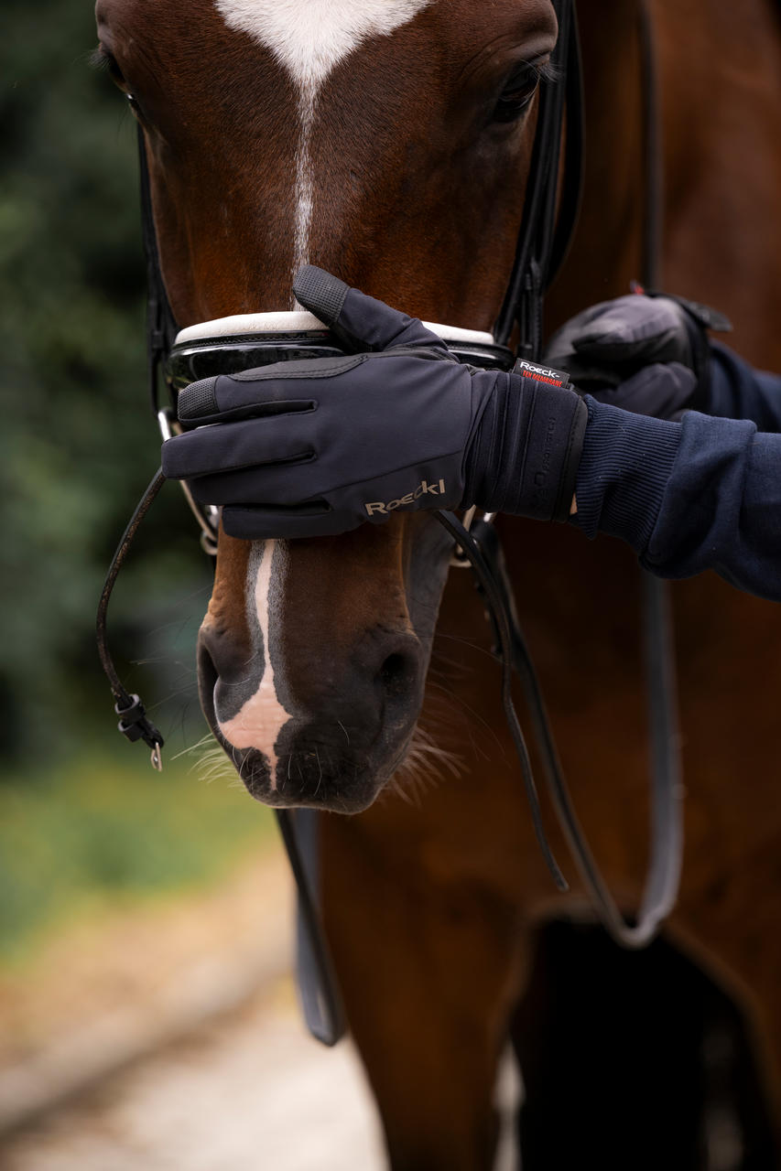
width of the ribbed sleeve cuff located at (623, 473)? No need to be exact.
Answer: 7 cm
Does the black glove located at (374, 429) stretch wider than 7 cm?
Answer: yes
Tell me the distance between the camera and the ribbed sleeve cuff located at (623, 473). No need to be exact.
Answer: 108 cm
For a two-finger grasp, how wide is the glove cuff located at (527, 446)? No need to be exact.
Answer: 8 cm
